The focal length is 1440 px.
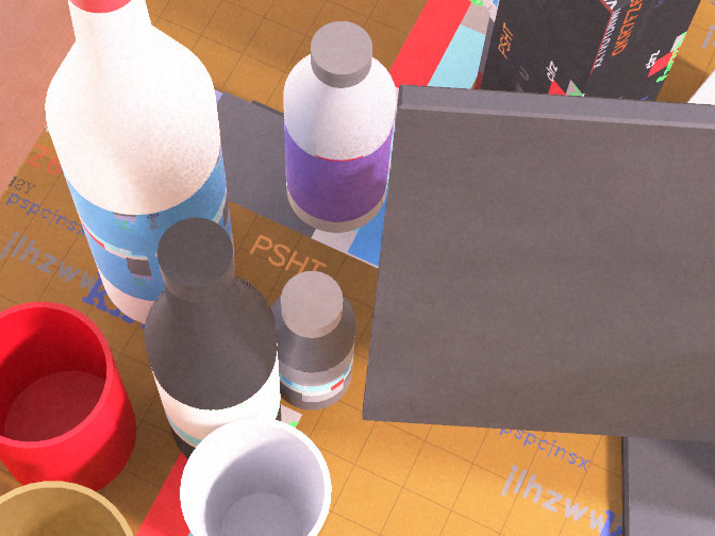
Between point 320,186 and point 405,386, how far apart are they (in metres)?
0.166

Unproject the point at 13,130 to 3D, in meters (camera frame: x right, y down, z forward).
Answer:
(-0.260, -0.104, 1.093)

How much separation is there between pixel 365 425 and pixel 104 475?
142 mm

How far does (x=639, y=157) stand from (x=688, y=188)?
1.05 inches

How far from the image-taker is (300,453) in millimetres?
696

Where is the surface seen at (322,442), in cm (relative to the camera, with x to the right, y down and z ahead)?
(-1.9, 9.5, 78.2)

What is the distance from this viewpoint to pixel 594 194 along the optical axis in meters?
0.457

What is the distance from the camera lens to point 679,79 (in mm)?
876

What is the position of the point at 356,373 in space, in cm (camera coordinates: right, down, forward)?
(0.0, 5.8, 79.7)

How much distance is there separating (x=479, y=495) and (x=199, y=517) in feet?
0.527

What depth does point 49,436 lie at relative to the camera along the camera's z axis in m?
0.774

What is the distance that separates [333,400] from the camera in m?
0.784

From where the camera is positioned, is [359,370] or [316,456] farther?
[359,370]

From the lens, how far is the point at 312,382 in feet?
2.438

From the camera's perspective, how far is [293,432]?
2.242 ft

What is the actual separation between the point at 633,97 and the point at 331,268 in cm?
19.3

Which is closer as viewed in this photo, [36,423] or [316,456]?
[316,456]

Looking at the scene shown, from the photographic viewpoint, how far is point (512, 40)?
2.534 feet

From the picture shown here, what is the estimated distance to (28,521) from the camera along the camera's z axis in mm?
701

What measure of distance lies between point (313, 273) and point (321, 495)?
106 millimetres
